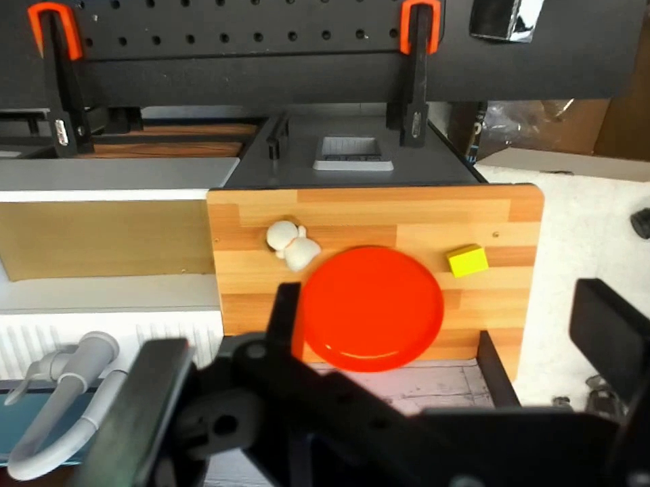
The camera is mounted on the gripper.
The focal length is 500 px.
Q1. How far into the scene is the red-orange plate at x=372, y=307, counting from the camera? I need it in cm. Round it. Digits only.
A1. 63

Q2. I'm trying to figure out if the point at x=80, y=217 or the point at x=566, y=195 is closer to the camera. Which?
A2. point at x=80, y=217

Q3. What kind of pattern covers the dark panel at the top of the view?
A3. It has rows of small round holes, like a pegboard.

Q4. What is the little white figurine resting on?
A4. The wooden board

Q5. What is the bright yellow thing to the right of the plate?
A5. It is a small yellow block.

